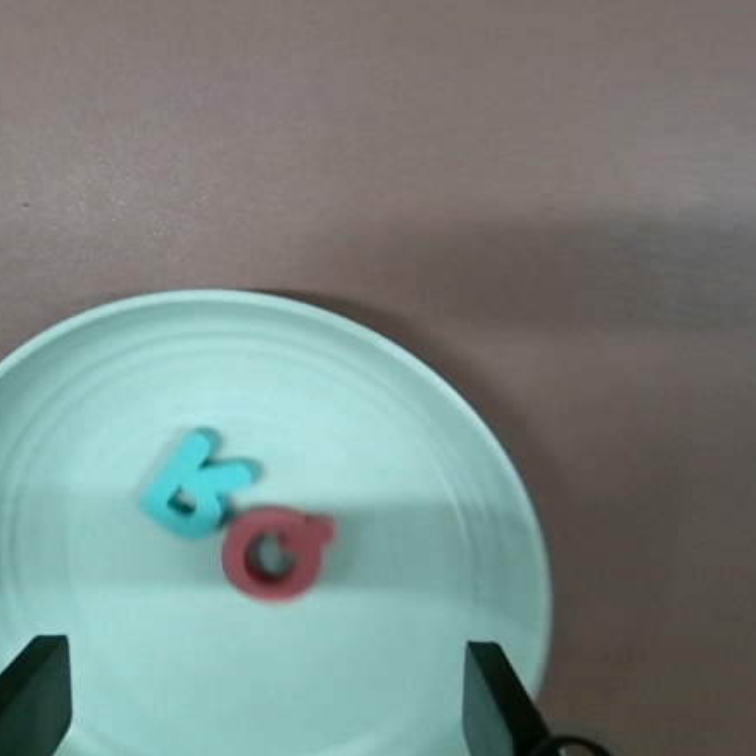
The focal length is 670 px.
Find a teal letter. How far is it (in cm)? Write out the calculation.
Position in the image: (195, 480)
Endpoints: (166, 529), (217, 461)
Size in the image = √((217 - 166)² + (529 - 461)²) = 85 px
Physical size ≈ 2.9 cm
Distance from the camera = focal length · physical size / size in the image = 670 · 2.9 / 85 = 22.9 cm
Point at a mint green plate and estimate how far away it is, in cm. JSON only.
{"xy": [444, 432], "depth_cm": 19.7}
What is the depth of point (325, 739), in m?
0.238
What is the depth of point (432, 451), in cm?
20.3
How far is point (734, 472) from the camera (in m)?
0.210
